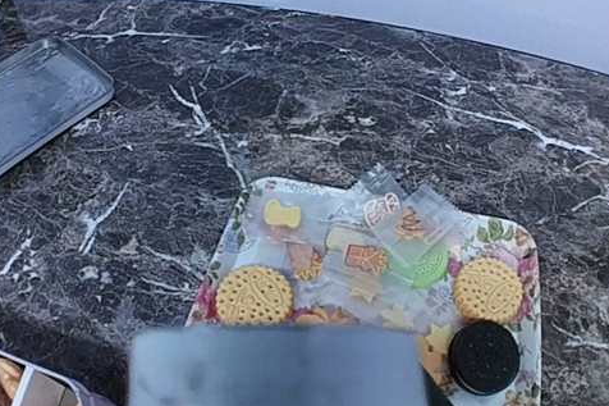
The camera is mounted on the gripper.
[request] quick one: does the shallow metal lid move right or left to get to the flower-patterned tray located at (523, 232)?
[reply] right
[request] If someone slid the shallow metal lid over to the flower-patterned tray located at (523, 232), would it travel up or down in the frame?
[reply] down
